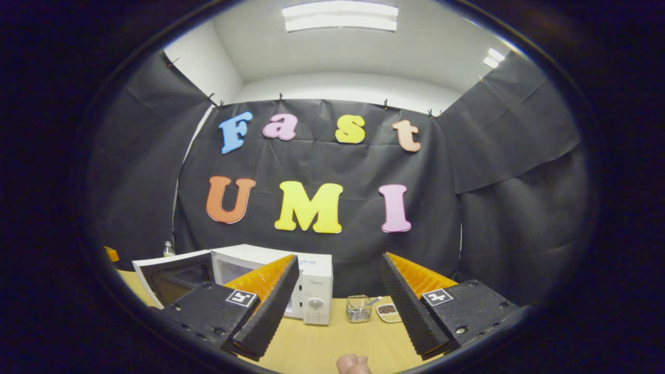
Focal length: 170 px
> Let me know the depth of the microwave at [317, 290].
37.6 cm
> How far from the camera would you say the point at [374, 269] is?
80.3 cm
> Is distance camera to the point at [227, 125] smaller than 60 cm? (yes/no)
no
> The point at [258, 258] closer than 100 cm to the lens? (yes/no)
yes
